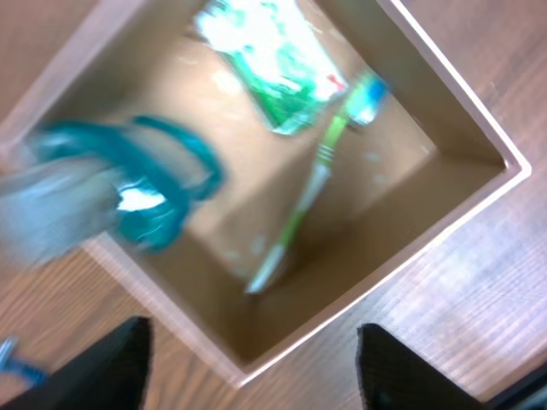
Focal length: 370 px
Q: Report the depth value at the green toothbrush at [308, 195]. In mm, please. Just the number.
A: 286
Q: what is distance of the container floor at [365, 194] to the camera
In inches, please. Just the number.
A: 11.2
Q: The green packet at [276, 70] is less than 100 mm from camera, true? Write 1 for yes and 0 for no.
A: 0
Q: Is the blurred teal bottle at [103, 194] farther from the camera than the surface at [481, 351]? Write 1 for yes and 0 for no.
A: 0
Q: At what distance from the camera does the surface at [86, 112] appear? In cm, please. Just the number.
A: 21.9
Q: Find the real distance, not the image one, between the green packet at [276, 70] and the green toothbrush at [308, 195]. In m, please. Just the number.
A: 0.097
